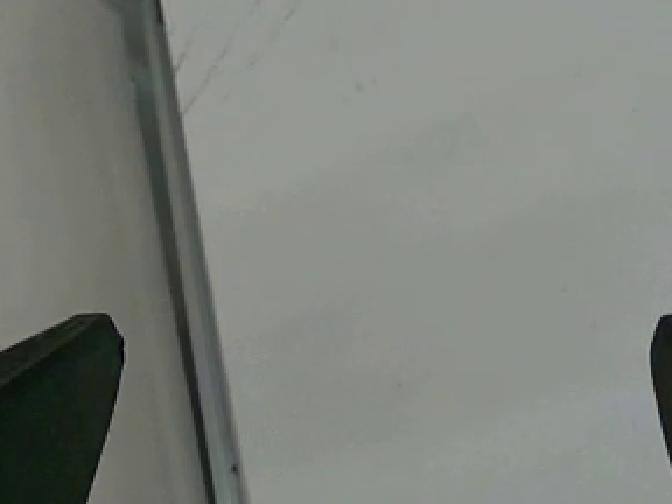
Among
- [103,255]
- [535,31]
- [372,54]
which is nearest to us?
[535,31]

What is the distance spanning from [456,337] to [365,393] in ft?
0.190

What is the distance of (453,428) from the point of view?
0.451m

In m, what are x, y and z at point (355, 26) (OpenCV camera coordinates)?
(0.013, -0.137, 0.556)

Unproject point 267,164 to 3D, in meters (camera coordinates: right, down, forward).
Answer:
(-0.041, -0.053, 0.560)

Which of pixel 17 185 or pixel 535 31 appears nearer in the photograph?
pixel 535 31

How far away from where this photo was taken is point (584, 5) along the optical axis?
1.569 feet

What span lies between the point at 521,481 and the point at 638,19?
24.2 centimetres

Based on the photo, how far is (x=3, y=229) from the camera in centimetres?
52.8

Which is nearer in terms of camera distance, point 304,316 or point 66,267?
point 304,316

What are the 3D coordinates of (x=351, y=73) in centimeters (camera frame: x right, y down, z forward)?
(1.0, -10.7, 54.8)

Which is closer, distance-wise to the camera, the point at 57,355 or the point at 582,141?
the point at 57,355

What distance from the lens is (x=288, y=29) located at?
0.584 meters

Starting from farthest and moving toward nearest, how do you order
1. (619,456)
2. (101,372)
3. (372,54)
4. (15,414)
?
(372,54) > (619,456) > (101,372) > (15,414)

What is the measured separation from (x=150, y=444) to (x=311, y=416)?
0.120m

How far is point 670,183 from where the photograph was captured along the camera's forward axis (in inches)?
16.77

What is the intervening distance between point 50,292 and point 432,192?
226 mm

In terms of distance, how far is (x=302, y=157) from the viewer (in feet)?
1.798

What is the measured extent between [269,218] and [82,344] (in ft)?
1.355

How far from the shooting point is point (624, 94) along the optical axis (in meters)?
0.452

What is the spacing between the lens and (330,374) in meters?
0.496

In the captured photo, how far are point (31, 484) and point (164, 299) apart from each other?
51.0cm

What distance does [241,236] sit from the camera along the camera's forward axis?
555 millimetres
